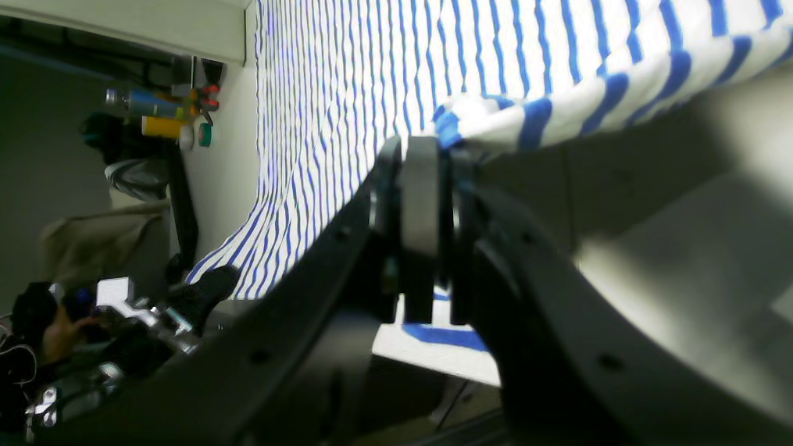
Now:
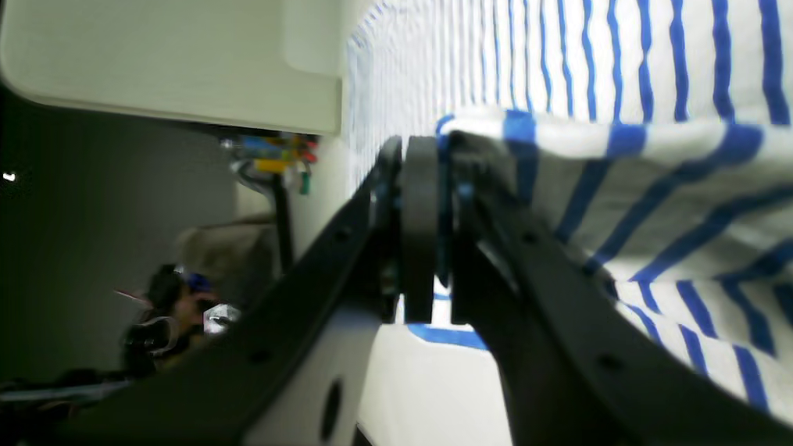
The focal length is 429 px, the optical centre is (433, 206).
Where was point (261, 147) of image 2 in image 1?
[152, 102]
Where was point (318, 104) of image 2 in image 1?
[221, 25]
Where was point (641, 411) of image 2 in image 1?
on the gripper
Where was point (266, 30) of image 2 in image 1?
out of view
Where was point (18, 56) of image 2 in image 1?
out of view
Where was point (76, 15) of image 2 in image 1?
out of view
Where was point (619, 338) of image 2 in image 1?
on the gripper
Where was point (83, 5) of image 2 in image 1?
out of view
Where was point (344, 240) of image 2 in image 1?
on the gripper
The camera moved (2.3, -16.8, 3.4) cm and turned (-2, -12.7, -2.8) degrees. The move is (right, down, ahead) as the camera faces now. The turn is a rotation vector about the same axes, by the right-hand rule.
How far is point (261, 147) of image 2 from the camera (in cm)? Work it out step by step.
In image 1: (152, 102)
Lens distortion: small
Without the rotation = (152, 102) rotated by (2, 12.7, 2.8) degrees = (276, 88)
Parallax in y = 88 - 147 = -59 px
Pixels from centre = 88 - 206 = -118 px
Depth = (focal length · move down - pixels from centre · move ahead) / parallax = (429 · (-16.8) - (-118) · 3.4) / (-59) = (-7207.2 - (-401.2)) / (-59) = -6806 / (-59) = 115.4 cm
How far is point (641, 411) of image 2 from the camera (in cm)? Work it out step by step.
In image 1: it moves with the camera, so can't triangulate
Depth ≈ 4.9 cm
